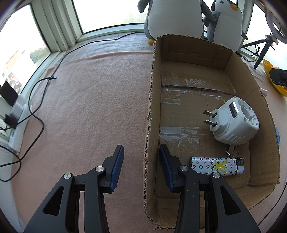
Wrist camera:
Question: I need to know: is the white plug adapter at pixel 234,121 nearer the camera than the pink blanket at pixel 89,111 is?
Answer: yes

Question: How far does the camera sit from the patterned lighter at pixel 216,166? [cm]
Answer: ~9.8cm

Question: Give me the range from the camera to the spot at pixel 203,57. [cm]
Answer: ~18.9cm

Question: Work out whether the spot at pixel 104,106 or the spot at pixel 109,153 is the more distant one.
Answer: the spot at pixel 104,106

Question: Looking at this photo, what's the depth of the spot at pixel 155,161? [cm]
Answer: ~11.2cm

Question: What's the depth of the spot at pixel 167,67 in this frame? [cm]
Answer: ~19.6cm

